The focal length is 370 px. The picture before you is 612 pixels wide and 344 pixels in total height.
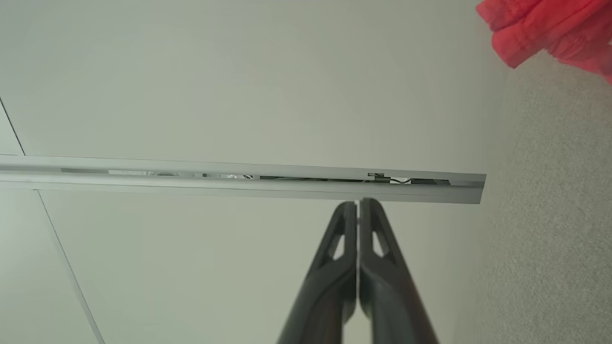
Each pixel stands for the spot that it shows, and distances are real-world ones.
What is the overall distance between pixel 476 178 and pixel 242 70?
498mm

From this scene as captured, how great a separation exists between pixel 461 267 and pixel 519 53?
2.205ft

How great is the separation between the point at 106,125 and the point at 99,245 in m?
0.30

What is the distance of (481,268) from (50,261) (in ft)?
3.23

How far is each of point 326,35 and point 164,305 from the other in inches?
29.74

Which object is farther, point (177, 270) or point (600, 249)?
point (177, 270)

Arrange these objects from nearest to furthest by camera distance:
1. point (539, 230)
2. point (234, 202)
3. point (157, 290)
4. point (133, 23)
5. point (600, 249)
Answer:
point (600, 249), point (539, 230), point (133, 23), point (234, 202), point (157, 290)

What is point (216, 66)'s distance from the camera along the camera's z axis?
70.7cm

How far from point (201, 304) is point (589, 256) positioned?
893 millimetres

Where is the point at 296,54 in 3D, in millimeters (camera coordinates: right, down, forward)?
(-16, -212, 673)

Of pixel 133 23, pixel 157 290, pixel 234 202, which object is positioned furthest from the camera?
pixel 157 290

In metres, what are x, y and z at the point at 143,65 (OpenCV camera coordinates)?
(-0.300, -0.198, 0.731)

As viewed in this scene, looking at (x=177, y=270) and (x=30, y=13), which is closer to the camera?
(x=30, y=13)

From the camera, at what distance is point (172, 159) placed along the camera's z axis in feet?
2.63

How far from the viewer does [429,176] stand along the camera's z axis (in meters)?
0.72

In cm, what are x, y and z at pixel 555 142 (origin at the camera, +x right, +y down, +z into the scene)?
(18.8, -2.2, 25.4)

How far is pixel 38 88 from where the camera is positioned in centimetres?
78.6

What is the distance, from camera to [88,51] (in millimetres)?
738

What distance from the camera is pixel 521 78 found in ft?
1.09

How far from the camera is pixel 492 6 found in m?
0.20

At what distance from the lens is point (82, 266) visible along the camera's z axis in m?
0.94

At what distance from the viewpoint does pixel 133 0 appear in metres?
0.69

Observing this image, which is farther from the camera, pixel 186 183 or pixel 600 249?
pixel 186 183
